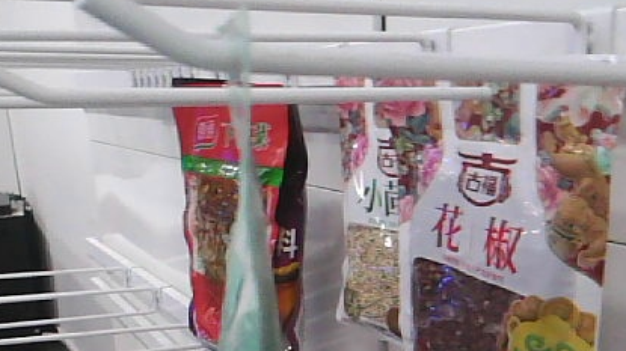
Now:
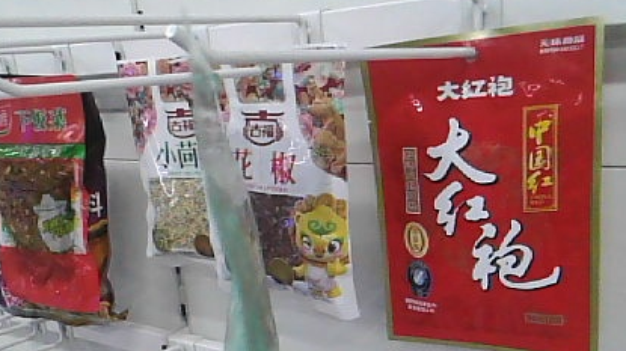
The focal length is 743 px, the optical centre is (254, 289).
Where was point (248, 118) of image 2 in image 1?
[466, 162]
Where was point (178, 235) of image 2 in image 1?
[370, 303]
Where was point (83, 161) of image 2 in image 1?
[279, 191]
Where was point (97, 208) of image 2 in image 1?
[290, 248]
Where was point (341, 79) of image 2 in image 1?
[616, 116]
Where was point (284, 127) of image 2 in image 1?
[513, 183]
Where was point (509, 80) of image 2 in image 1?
out of view
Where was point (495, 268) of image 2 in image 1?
out of view
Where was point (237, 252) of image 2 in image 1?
moved
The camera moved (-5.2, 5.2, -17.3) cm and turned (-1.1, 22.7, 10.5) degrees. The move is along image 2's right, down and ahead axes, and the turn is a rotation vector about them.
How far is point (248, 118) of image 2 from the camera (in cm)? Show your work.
In image 1: (466, 162)
Lens distortion: small
Without the rotation = (466, 162) rotated by (1.1, -22.7, -10.5) degrees = (140, 142)
Shift in x = 140 - 248 = -108 px
Pixels from centre = 140 - 254 = -114 px
Depth = (focal length × move right - pixels from centre × move ahead) / shift = (743 × (-5.2) - (-114) × (-17.3)) / (-108) = (-3863.6 - 1972.2) / (-108) = -5835.8 / (-108) = 54.0 cm
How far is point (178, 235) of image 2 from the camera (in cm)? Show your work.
In image 1: (370, 303)
Lens distortion: small
Without the rotation = (370, 303) rotated by (1.1, -22.7, -10.5) degrees = (72, 295)
Shift in x = 72 - 178 = -106 px
Pixels from centre = 72 - 254 = -182 px
Depth = (focal length × move right - pixels from centre × move ahead) / shift = (743 × (-5.2) - (-182) × (-17.3)) / (-106) = (-3863.6 - 3148.6) / (-106) = -7012.2 / (-106) = 66.2 cm
